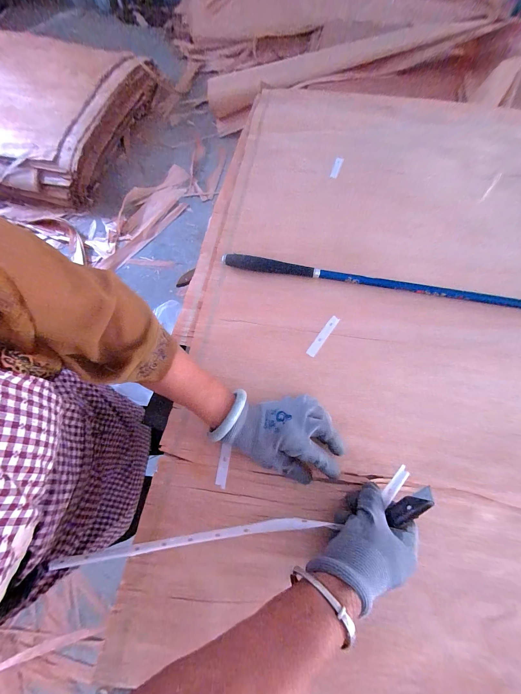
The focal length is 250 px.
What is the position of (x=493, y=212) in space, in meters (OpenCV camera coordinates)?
(0.430, -0.249, 0.470)

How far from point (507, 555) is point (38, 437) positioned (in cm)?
50.4

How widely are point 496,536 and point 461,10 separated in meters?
2.562

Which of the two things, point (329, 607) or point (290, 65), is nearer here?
point (329, 607)

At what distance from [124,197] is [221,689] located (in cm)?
204.5

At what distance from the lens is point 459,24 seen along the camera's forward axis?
57.16 inches

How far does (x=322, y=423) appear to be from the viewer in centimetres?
30.6

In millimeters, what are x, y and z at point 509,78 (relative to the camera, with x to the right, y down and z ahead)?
(1292, -1391, 1317)

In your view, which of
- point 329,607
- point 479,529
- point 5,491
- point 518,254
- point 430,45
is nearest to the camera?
point 5,491

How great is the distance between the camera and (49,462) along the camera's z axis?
222 millimetres

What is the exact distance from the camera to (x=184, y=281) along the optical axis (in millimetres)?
523

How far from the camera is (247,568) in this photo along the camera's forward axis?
0.293 meters

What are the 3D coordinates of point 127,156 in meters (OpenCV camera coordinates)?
(-0.879, -1.258, 1.677)

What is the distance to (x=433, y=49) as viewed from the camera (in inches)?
60.98

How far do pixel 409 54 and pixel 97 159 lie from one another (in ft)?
6.594

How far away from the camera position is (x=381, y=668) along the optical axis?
0.262m

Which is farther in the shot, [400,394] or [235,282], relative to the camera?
[235,282]

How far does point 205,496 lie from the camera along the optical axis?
320 mm

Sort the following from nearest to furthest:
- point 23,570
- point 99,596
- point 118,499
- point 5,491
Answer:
point 5,491 → point 23,570 → point 118,499 → point 99,596

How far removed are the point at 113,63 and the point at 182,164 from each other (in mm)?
789

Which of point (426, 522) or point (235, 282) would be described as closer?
point (426, 522)

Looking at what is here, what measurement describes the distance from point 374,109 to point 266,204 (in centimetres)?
35.4

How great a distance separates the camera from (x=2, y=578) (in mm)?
176
